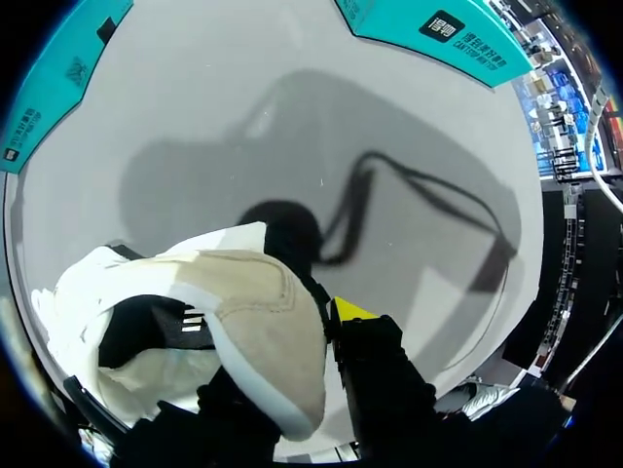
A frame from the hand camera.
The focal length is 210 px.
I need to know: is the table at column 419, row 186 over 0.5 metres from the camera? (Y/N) N
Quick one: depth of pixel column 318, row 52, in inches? Maybe 6.7 inches.
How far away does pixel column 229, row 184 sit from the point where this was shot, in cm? Roughly 16.0 centimetres.
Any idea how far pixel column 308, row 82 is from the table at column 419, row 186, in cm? approx 15.8 centimetres
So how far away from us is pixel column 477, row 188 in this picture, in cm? Roughly 22.4 centimetres from the viewpoint.
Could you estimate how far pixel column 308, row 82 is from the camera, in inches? I'd estimate 6.7 inches.
